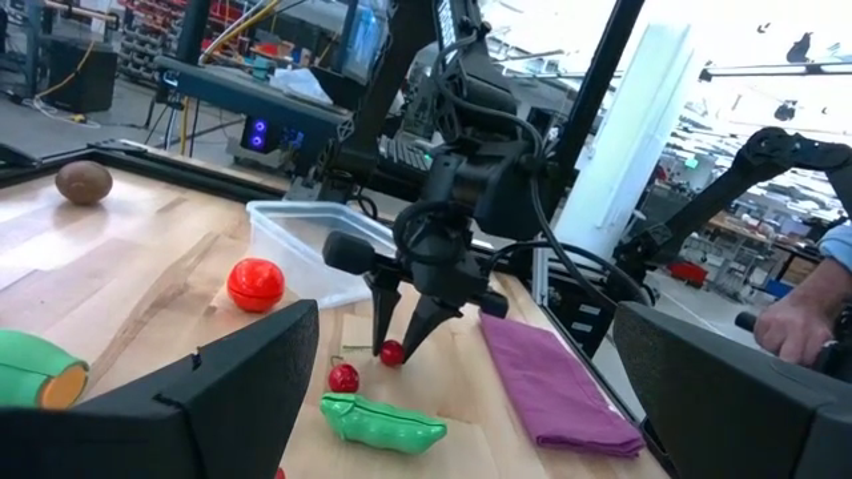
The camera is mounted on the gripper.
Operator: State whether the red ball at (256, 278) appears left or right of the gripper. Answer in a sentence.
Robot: I'm going with left.
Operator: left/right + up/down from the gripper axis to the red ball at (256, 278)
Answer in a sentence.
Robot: It's 18.6 cm to the left and 12.5 cm down.
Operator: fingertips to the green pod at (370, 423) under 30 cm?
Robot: Yes
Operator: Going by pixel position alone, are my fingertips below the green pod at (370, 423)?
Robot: No.
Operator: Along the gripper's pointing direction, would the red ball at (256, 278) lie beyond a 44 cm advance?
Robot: No
